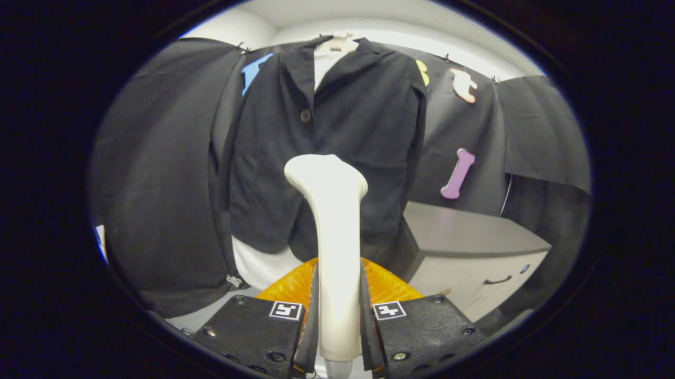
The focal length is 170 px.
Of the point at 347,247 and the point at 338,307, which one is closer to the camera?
the point at 338,307

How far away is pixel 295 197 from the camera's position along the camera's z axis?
292 millimetres

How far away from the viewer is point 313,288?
0.298ft

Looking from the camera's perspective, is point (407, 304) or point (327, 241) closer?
point (407, 304)

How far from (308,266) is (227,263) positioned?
134.9 cm

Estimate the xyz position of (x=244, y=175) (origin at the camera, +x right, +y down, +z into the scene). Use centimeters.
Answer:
(-19.5, -3.8, 29.9)

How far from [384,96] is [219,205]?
0.47 metres

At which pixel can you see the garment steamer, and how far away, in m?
[332,231], 0.128 m

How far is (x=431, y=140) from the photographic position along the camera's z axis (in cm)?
70.9

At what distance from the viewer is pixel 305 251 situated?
30.0 centimetres

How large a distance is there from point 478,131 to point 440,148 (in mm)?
311

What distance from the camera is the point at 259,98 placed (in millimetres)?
284

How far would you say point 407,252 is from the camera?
251 millimetres

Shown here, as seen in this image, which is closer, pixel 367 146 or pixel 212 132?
pixel 367 146

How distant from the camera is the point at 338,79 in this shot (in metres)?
0.26

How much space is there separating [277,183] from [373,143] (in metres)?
0.19

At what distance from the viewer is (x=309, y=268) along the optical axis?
4.68 inches

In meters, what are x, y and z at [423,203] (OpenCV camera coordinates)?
(0.416, 0.069, 0.799)
